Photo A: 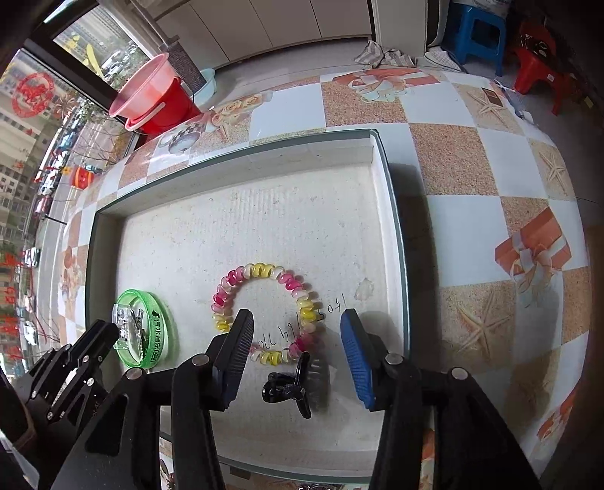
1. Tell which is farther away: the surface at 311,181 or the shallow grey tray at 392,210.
surface at 311,181
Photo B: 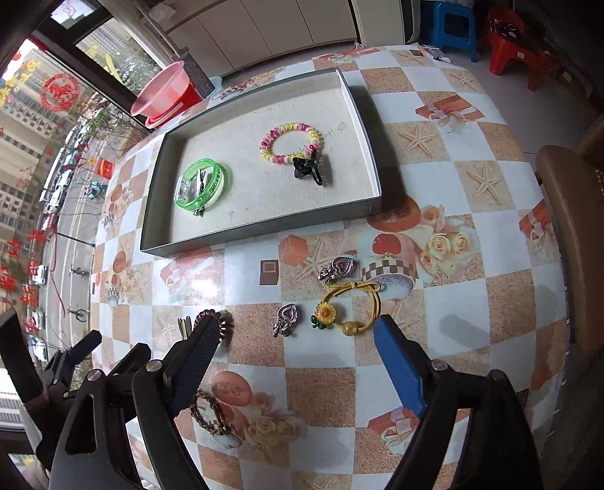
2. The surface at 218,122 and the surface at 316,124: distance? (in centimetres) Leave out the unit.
17
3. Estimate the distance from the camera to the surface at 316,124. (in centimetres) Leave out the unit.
25
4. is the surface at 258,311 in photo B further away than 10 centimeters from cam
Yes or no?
yes
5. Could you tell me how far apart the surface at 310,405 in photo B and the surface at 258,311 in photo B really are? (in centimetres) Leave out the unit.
11
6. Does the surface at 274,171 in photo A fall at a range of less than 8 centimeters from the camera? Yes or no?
no
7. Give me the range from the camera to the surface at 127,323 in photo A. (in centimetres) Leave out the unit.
17
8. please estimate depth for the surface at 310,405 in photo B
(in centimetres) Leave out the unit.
19
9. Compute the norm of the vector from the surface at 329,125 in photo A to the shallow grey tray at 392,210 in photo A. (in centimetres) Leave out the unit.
10
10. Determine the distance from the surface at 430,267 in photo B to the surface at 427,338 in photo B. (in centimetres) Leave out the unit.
6
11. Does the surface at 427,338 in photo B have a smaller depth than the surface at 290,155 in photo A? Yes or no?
no
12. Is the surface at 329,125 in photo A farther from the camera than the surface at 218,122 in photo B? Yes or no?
no
